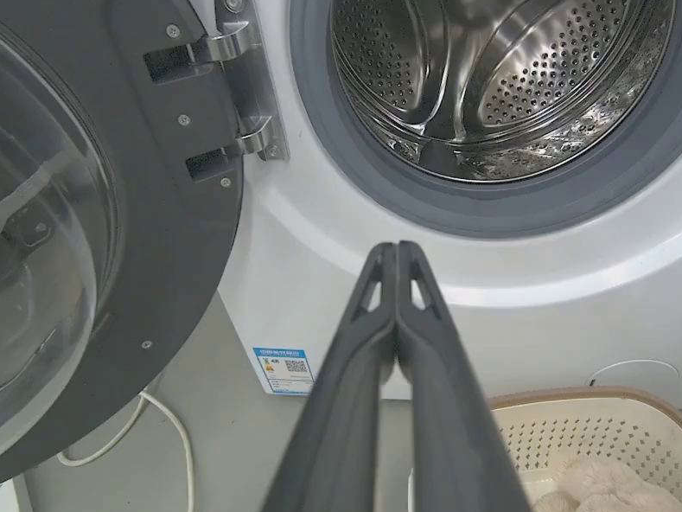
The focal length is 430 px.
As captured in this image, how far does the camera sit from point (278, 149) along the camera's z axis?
1.275 feet

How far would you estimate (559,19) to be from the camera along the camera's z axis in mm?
578

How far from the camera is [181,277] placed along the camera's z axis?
14.45 inches

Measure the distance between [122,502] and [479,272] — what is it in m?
0.55

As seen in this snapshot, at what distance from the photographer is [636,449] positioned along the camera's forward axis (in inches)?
17.79

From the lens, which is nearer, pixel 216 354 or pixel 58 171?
pixel 58 171

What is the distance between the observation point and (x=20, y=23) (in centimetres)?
23.7

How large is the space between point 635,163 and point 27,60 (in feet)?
1.43

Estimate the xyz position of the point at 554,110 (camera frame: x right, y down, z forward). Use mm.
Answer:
(353, -244, 653)

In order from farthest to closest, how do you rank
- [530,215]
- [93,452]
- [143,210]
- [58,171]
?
1. [93,452]
2. [530,215]
3. [143,210]
4. [58,171]

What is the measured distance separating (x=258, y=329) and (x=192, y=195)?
24.9cm

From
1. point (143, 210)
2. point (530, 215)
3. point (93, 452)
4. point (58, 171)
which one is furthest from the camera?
point (93, 452)

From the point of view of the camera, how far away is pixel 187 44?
29.2cm

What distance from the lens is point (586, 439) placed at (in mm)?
475

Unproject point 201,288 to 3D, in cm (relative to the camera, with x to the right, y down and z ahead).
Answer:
(-11.8, 2.7, 38.4)

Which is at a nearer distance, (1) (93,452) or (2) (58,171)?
(2) (58,171)

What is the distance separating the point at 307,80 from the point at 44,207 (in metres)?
0.20

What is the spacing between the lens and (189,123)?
0.31 m

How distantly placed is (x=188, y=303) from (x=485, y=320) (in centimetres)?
29.8

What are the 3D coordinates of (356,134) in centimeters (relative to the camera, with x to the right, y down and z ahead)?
(1.2, -11.1, 38.3)

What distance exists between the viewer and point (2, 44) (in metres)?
0.24

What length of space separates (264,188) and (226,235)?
0.224ft

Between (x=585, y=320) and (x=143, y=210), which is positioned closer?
(x=143, y=210)
